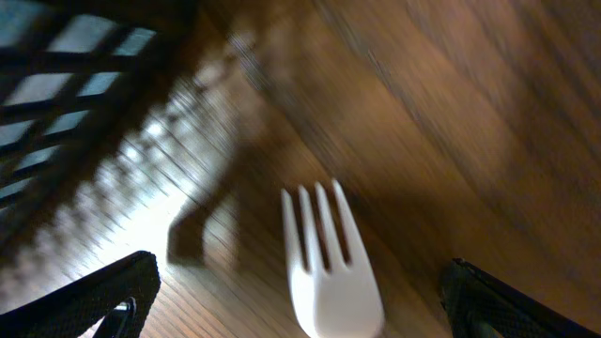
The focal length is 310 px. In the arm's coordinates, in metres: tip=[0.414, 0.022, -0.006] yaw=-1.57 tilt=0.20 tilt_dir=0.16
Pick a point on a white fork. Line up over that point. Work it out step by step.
White fork: at (336, 301)
Where the gripper would land: (297, 273)
Gap right in the image ≈ 0.013 m
Gap up in the image ≈ -0.008 m
Image right, in the arm's axes = (cos(yaw), sin(yaw)) = (cos(-1.57), sin(-1.57)) = (0.001, -1.000)
Image up, in the arm's axes = (-sin(yaw), cos(yaw)) = (1.000, 0.001)
Move = gap right × image right + gap up × image up = 0.013 × (0.001, -1.000) + (-0.008) × (1.000, 0.001) = (-0.008, -0.013) m
Goal = tip + move = (0.414, 0.022) + (-0.008, -0.013) = (0.406, 0.009) m
Distance to move = √((-0.008)² + (-0.013)²) = 0.015 m
Lined up before the move (within 0.02 m)? 0.015 < 0.02, so yes
